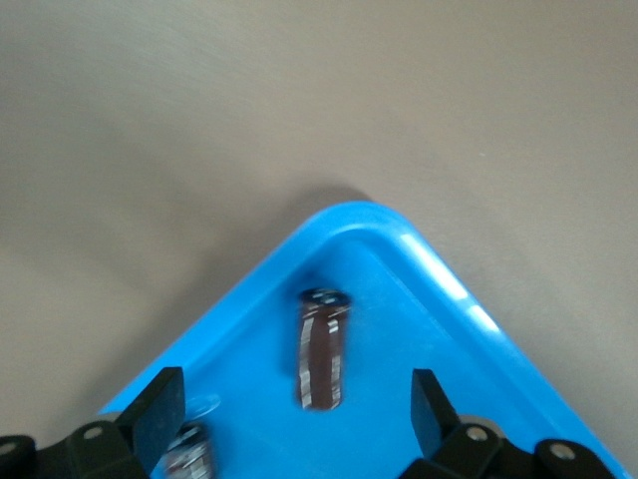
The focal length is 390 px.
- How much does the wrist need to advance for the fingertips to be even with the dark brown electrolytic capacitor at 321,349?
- 1.2 inches.
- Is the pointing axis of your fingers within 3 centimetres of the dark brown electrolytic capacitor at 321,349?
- Yes.
